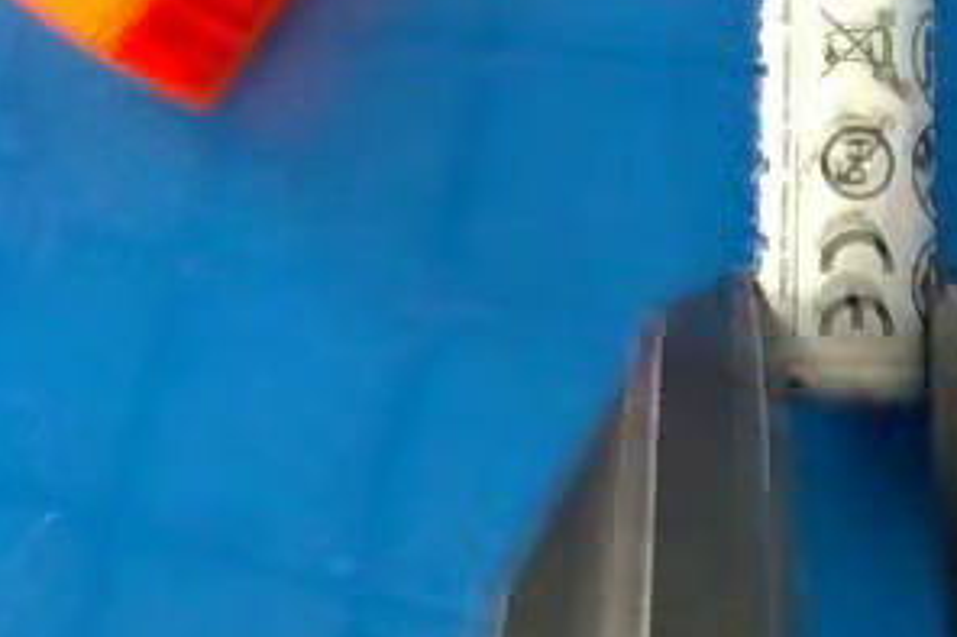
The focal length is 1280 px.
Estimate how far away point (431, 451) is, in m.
0.12
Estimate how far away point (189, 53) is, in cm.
12.9
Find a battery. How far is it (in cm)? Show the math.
Position in the image: (848, 88)
Opposite edges: (758, 90), (932, 90)
Apparent size = 932 - 758 = 174 px
Actual size ≈ 1.3 cm
Distance from the camera = focal length * actual size / apparent size = 1280 * 1.3 / 174 = 9.6 cm
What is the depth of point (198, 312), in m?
0.13
